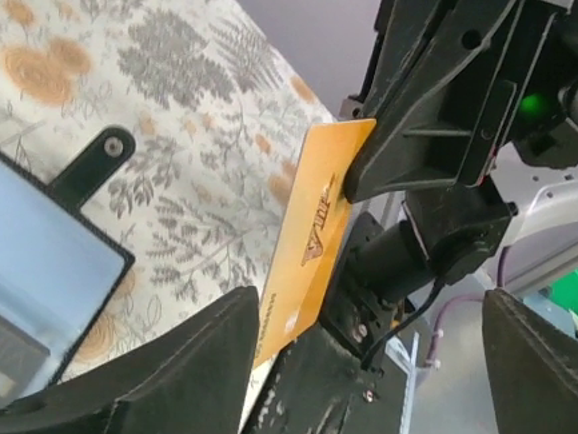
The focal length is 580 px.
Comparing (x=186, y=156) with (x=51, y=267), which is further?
(x=186, y=156)

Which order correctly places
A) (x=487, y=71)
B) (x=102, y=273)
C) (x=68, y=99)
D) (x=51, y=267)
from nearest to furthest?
(x=487, y=71), (x=51, y=267), (x=102, y=273), (x=68, y=99)

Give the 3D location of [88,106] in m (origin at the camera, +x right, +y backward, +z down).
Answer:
(-0.130, -0.406, -0.074)

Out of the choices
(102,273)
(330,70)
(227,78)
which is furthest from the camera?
(330,70)

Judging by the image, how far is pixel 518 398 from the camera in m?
0.105

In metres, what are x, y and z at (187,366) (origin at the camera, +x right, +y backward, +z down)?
(-0.016, -0.098, 0.025)

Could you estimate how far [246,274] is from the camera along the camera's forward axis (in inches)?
16.74

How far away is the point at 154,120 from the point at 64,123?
8.1 centimetres

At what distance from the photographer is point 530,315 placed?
11.0 centimetres

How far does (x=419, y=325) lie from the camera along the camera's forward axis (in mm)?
572

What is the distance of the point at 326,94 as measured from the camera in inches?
30.81

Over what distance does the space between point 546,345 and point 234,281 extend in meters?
0.328

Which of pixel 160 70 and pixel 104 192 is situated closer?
pixel 104 192

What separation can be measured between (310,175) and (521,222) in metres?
0.329

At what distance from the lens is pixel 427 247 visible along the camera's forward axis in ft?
1.498

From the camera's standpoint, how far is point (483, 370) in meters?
0.630

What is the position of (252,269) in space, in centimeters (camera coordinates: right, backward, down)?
(-2.5, -43.4, 3.9)

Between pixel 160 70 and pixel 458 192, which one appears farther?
pixel 160 70

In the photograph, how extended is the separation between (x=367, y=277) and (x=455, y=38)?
313mm

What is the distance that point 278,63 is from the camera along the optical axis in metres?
0.692

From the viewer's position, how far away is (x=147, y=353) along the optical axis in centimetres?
10.1

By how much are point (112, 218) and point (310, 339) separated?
0.545 feet

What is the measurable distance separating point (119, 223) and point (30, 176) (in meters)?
0.058
